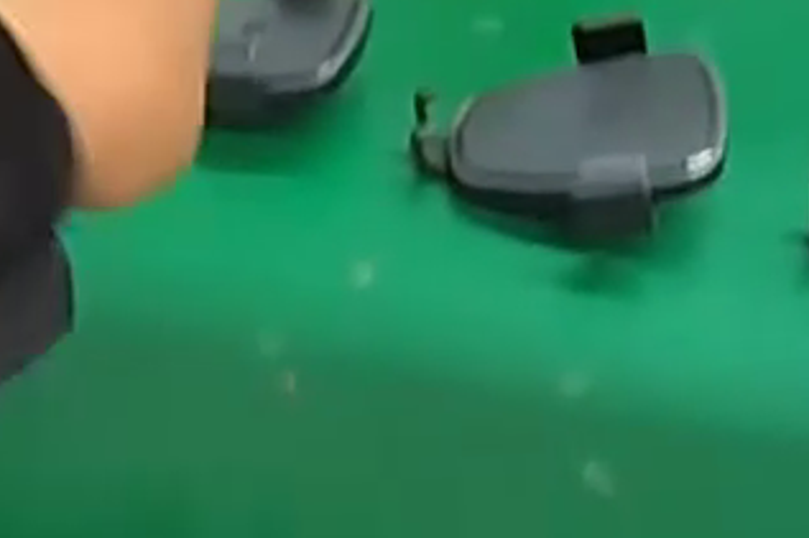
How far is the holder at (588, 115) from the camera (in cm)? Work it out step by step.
Opposite edges: (411, 131), (728, 131)
Real span ≈ 11.9 cm
Span in pixels = 728 - 411 = 317 px
Focal length ≈ 1570 px
Depth = focal length · real span / span in pixels = 1570 · 11.9 / 317 = 58.9 cm
